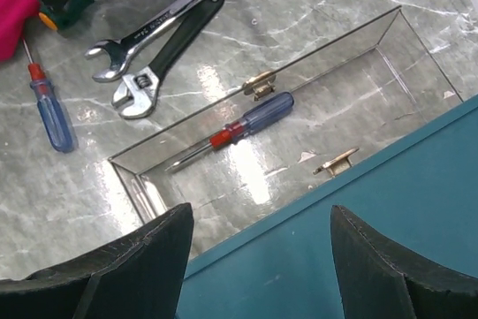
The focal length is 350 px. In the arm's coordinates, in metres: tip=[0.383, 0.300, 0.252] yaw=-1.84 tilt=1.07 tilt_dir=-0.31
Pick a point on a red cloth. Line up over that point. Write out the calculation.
Red cloth: at (9, 3)
Going straight down, the gripper lands at: (256, 220)
Gap right in the image ≈ -0.266 m
Gap up in the image ≈ 0.234 m
Image right, in the arm's axes = (cos(yaw), sin(yaw)) = (cos(-1.84), sin(-1.84)) = (-0.266, -0.964)
Image up, in the arm's axes = (-sin(yaw), cos(yaw)) = (0.964, -0.266)
Move = gap right × image right + gap up × image up = -0.266 × (-0.266, -0.964) + 0.234 × (0.964, -0.266) = (0.296, 0.194) m
Target = tip + move = (0.383, 0.300) + (0.296, 0.194) = (0.679, 0.494) m
Distance to move = √(0.296² + 0.194²) = 0.354 m
Lined up before the move (within 0.02 m)? 0.354 ≥ 0.02, so no
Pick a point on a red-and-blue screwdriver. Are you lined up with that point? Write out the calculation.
Red-and-blue screwdriver: at (268, 113)
Going straight down, the gripper lands at: (256, 220)
Gap right in the image ≈ 0.014 m
Gap up in the image ≈ 0.125 m
Image right, in the arm's axes = (cos(yaw), sin(yaw)) = (cos(-1.84), sin(-1.84)) = (-0.266, -0.964)
Image up, in the arm's axes = (-sin(yaw), cos(yaw)) = (0.964, -0.266)
Move = gap right × image right + gap up × image up = 0.014 × (-0.266, -0.964) + 0.125 × (0.964, -0.266) = (0.117, -0.047) m
Target = tip + move = (0.383, 0.300) + (0.117, -0.047) = (0.500, 0.253) m
Distance to move = √(0.117² + (-0.047)²) = 0.126 m
Lined up (within 0.02 m)? 0.126 ≥ 0.02, so no
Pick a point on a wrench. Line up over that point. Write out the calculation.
Wrench: at (138, 89)
Going straight down, the gripper lands at: (256, 220)
Gap right in the image ≈ -0.131 m
Gap up in the image ≈ 0.151 m
Image right, in the arm's axes = (cos(yaw), sin(yaw)) = (cos(-1.84), sin(-1.84)) = (-0.266, -0.964)
Image up, in the arm's axes = (-sin(yaw), cos(yaw)) = (0.964, -0.266)
Move = gap right × image right + gap up × image up = -0.131 × (-0.266, -0.964) + 0.151 × (0.964, -0.266) = (0.180, 0.086) m
Target = tip + move = (0.383, 0.300) + (0.180, 0.086) = (0.563, 0.386) m
Distance to move = √(0.180² + 0.086²) = 0.199 m
Lined up before the move (within 0.02 m)? 0.199 ≥ 0.02, so no
